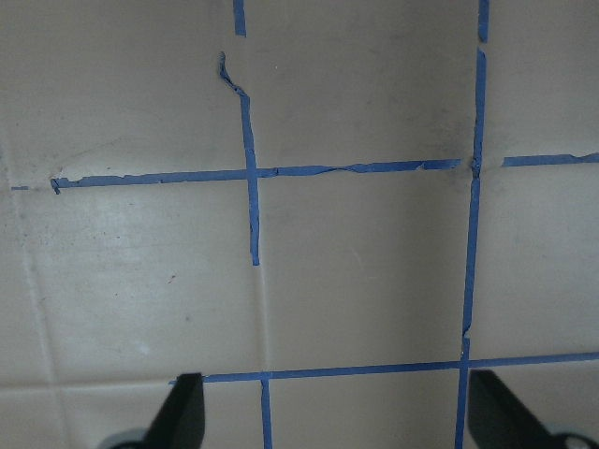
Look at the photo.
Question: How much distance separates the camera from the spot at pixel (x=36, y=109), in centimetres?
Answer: The spot at pixel (x=36, y=109) sits about 43.3 cm away.

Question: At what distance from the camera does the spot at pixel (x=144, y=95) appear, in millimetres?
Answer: Looks like 433 mm.

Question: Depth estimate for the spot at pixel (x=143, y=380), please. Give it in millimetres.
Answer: Roughly 509 mm from the viewpoint.

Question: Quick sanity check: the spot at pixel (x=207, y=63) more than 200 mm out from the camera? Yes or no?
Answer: yes

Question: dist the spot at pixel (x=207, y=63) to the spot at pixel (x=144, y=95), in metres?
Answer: Somewhere around 0.071 m.

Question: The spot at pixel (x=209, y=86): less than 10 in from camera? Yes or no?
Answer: no

